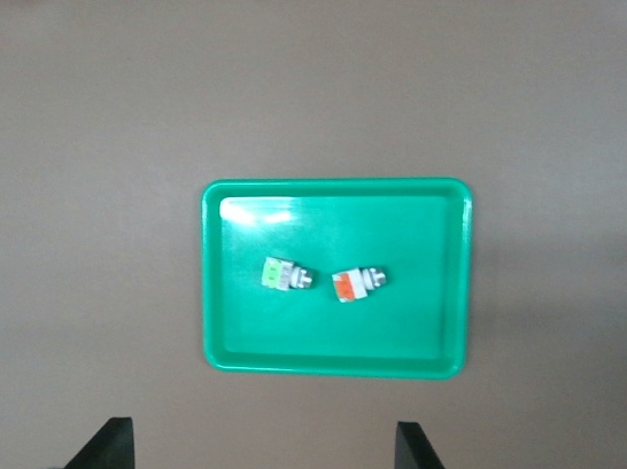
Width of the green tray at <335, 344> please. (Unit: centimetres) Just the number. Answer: 34.1
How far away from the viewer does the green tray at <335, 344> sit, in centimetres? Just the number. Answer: 60.3
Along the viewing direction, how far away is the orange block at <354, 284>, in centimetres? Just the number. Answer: 56.0
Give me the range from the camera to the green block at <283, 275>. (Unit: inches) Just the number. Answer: 22.5
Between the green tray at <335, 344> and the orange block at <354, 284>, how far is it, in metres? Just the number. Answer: 0.094
